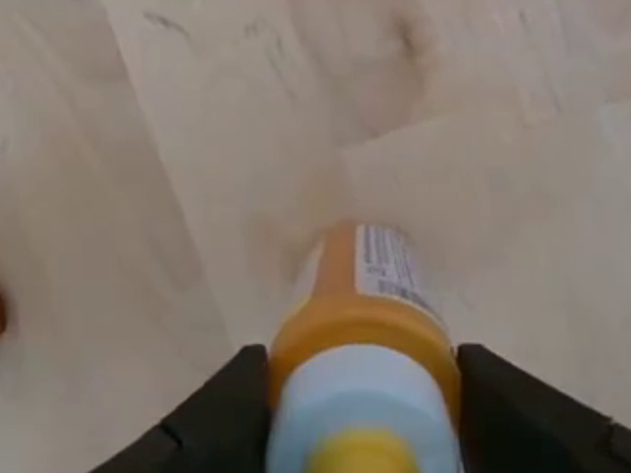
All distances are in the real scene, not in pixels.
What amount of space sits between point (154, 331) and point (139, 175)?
0.152ft

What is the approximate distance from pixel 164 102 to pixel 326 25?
4.7 centimetres

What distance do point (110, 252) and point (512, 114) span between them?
117mm

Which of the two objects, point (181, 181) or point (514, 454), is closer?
point (514, 454)

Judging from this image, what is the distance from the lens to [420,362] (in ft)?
0.31

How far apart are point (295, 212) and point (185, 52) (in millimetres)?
51

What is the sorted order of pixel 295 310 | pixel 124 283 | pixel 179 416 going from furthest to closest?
pixel 124 283
pixel 295 310
pixel 179 416

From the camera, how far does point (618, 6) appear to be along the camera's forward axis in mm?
157

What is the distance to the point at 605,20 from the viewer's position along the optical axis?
0.517ft

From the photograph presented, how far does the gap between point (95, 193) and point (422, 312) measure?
108 millimetres

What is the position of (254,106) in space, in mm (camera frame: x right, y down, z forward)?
(-16, -34, 167)

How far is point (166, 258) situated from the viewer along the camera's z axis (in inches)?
6.99

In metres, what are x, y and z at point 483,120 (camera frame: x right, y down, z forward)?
(0.044, -0.030, 0.165)

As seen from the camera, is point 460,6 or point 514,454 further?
point 460,6

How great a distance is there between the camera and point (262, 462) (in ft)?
0.27

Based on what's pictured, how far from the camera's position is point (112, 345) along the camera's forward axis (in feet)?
0.61

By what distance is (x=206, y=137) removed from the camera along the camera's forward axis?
0.17 metres

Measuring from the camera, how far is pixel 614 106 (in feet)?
0.53

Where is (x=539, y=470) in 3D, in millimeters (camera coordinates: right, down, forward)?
(26, 27, 72)

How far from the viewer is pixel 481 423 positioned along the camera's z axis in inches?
3.49

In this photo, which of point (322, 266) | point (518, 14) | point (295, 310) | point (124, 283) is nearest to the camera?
point (295, 310)

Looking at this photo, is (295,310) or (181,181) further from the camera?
(181,181)

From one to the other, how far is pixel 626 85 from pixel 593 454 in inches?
4.83
